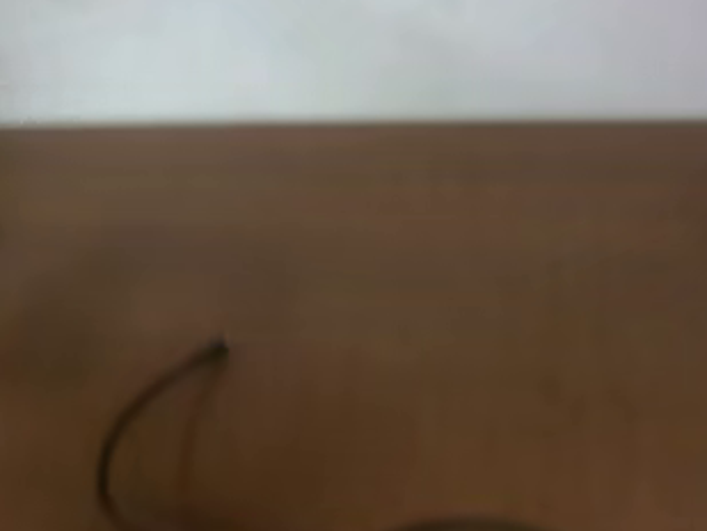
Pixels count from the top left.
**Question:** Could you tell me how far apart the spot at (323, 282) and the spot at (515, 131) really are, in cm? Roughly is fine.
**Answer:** About 21 cm.

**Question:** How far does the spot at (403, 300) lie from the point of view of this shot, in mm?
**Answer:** Roughly 465 mm.

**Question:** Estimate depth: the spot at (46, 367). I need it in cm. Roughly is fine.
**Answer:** Estimated at 44 cm.

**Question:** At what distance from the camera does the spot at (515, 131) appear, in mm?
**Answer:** About 602 mm from the camera.

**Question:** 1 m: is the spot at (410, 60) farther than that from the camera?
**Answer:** No.

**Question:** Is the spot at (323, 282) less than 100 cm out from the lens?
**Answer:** Yes.

